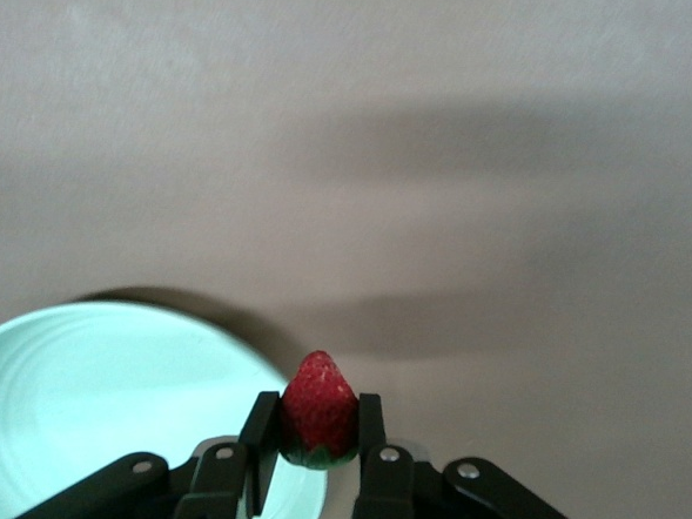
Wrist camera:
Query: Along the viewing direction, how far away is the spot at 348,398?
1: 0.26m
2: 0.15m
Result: 2
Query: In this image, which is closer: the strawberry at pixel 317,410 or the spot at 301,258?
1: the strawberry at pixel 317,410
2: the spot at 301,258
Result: 1
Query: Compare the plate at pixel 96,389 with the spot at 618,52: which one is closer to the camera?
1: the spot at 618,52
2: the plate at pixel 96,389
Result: 1
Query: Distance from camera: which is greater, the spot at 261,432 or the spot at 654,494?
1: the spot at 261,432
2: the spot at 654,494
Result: 2
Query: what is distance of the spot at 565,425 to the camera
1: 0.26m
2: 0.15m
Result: 1
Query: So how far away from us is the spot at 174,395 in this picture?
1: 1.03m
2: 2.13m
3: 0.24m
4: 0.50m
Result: 3
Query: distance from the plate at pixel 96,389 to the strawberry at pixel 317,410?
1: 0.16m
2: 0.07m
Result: 1
